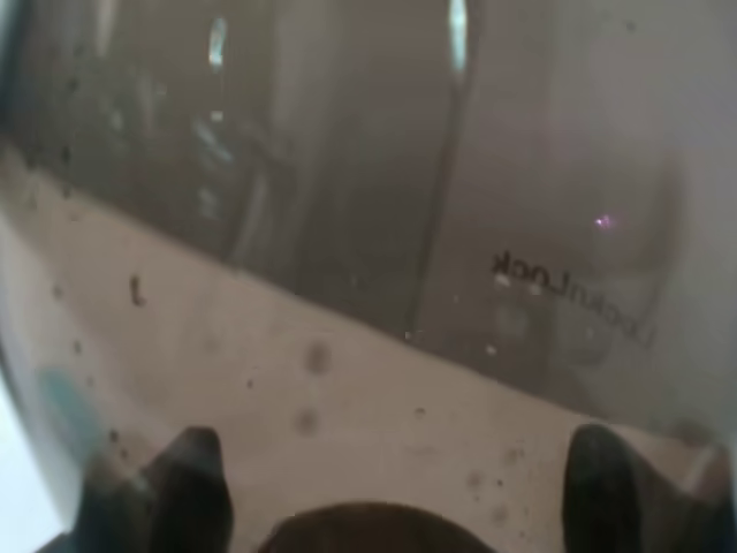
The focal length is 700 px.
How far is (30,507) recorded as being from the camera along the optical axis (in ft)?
0.906

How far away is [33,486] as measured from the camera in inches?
11.08

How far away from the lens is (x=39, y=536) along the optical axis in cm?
26.8
